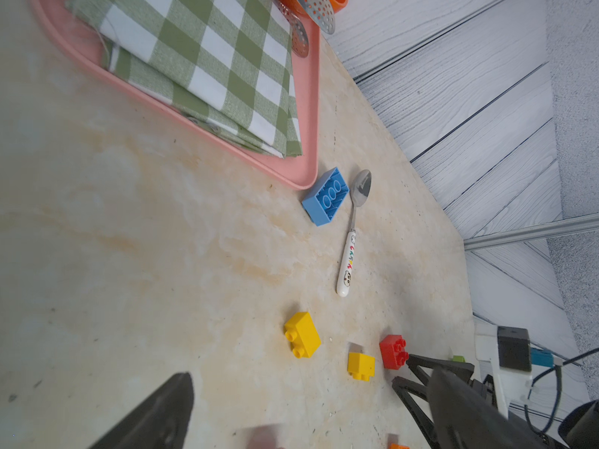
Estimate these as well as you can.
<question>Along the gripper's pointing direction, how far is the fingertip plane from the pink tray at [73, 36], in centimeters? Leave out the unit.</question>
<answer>11.6</answer>
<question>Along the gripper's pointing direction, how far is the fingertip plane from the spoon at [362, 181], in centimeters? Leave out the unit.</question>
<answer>29.3</answer>
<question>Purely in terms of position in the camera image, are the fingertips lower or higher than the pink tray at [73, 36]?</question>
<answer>lower</answer>
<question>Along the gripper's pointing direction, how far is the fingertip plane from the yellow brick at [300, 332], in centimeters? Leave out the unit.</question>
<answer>9.8</answer>
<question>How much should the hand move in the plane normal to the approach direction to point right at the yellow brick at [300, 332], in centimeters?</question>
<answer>0.4 left / 7.9 down</answer>
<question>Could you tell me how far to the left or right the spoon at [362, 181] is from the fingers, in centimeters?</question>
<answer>8.3 right</answer>
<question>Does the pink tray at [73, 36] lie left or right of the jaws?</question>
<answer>left</answer>
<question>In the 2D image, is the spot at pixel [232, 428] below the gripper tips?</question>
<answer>yes</answer>
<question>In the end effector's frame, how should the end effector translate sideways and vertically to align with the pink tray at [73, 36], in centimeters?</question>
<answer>13.3 left / 11.9 up</answer>
